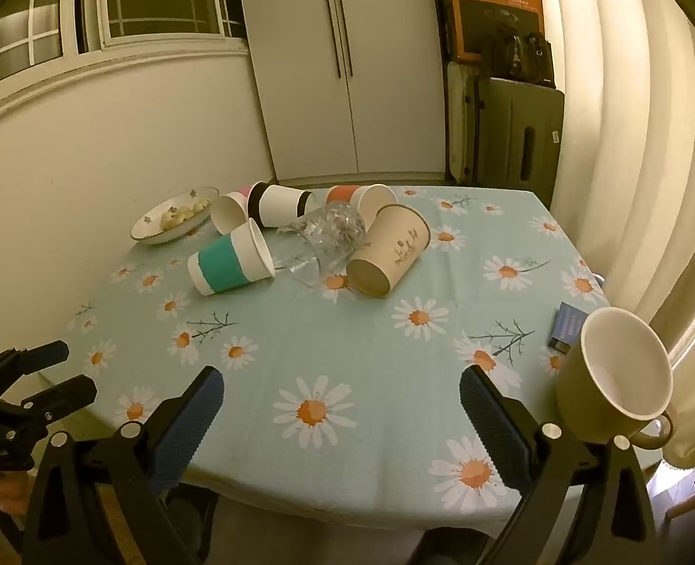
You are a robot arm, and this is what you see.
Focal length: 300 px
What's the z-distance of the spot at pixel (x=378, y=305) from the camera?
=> 11.6 in
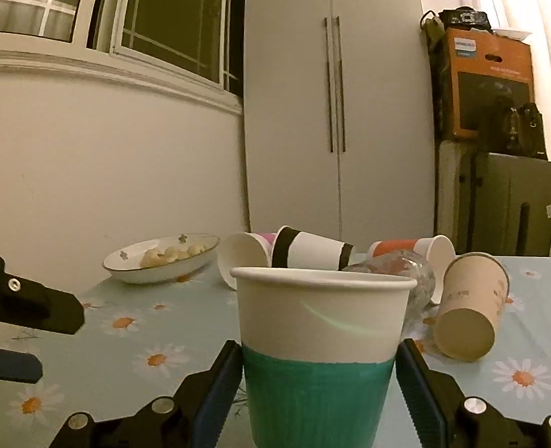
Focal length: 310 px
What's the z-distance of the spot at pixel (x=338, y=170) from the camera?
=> 61.4 in
